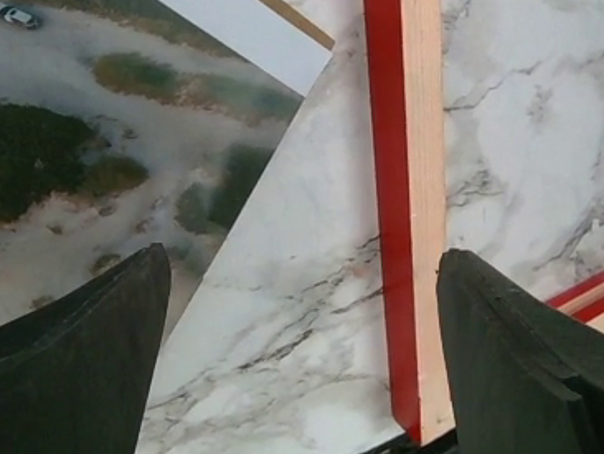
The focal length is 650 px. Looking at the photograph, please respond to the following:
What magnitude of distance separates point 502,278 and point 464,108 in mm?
138

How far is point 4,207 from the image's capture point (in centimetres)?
17.0

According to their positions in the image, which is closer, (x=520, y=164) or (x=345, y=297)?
(x=345, y=297)

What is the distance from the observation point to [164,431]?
0.228 meters

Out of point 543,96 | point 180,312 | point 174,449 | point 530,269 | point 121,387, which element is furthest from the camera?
point 530,269

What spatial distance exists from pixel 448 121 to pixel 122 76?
0.125 metres

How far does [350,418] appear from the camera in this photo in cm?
27.4

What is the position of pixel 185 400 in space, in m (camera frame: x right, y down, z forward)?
(-0.040, 0.059, 0.228)

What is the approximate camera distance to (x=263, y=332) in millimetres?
234

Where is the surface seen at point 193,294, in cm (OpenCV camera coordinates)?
(-3.3, 2.1, 20.4)

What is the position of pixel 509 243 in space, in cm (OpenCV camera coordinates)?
(9.3, 0.7, 28.6)

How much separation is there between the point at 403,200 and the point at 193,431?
11.0cm

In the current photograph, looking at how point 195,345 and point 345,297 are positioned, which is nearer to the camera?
point 195,345

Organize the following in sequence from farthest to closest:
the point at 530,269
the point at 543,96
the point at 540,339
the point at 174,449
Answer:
the point at 530,269
the point at 543,96
the point at 174,449
the point at 540,339

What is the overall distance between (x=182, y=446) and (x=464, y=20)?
0.600 feet

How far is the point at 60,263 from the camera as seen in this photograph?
0.598 feet

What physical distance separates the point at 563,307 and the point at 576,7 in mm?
149

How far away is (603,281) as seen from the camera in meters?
0.336

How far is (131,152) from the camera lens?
0.593ft

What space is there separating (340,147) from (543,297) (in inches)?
6.05

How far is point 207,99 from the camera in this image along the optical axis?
185 mm

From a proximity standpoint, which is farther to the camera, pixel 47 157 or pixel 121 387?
pixel 47 157

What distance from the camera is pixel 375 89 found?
21.7 centimetres
